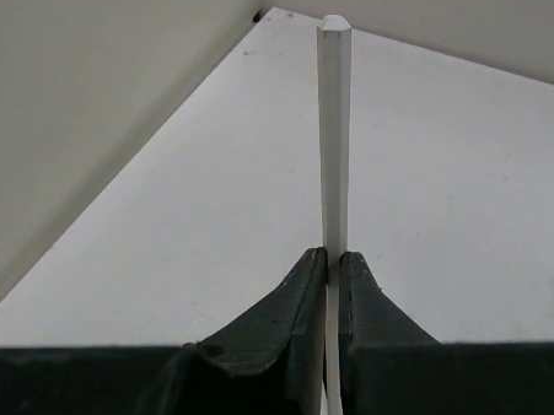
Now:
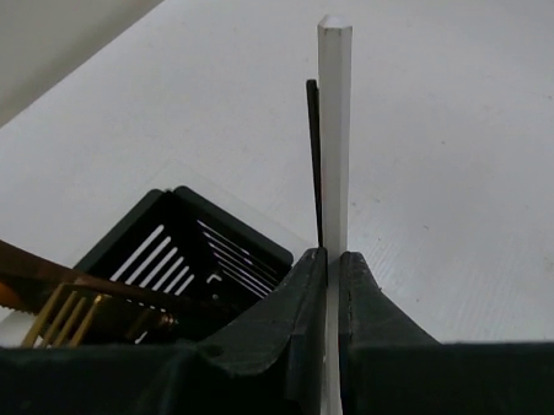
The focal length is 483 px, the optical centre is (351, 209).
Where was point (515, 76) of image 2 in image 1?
[473, 162]
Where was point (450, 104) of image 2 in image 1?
[420, 196]
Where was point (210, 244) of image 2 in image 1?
hidden
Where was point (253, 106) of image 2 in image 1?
[250, 219]
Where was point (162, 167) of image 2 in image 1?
[178, 287]
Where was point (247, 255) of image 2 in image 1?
hidden
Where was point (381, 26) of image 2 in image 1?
[352, 129]
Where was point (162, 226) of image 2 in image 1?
hidden
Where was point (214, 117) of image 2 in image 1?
[217, 234]
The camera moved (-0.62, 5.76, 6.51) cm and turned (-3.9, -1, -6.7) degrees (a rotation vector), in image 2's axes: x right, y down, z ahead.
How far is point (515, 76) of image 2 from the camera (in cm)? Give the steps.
In image 1: (473, 162)
Lens distortion: small
Corrected for the turn = (473, 162) rotated by (3.9, 1, 6.7) degrees = (490, 144)
Shift in y = 144 - 76 = 68 px
Pixels from centre = 144 - 209 = -65 px
Depth = (focal length * move down - pixels from centre * move ahead) / shift = (483 * 5.76 - (-65) * 6.51) / 68 = (2782.08 - (-423.15)) / 68 = 3205.23 / 68 = 47.1 cm
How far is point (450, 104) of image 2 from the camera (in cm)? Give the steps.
In image 1: (420, 196)
Lens distortion: small
Corrected for the turn = (420, 196) rotated by (3.9, 1, 6.7) degrees = (432, 172)
Shift in y = 172 - 104 = 68 px
Pixels from centre = 172 - 209 = -37 px
Depth = (focal length * move down - pixels from centre * move ahead) / shift = (483 * 5.76 - (-37) * 6.51) / 68 = (2782.08 - (-240.87)) / 68 = 3022.95 / 68 = 44.5 cm
